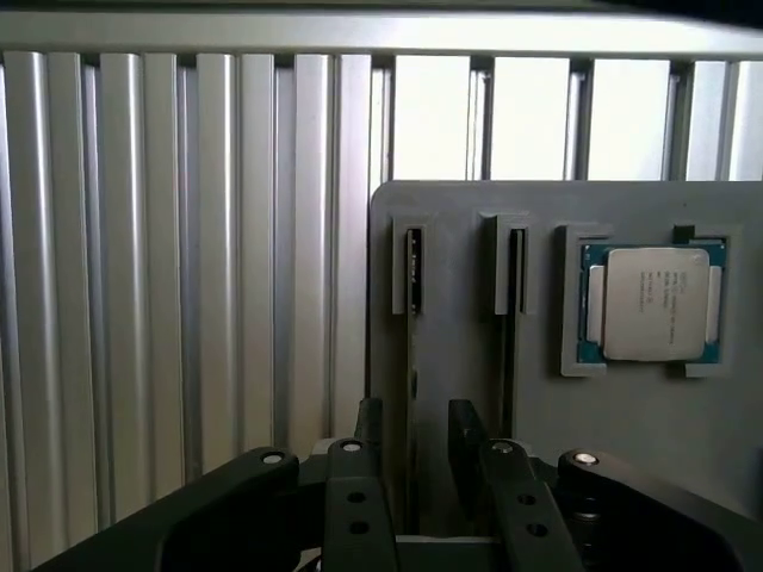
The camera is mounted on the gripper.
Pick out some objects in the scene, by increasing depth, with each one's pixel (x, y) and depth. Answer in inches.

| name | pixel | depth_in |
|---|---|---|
| silver computer processor | [656, 304] | 6.8 |
| gray plastic tray | [496, 325] | 7.4 |

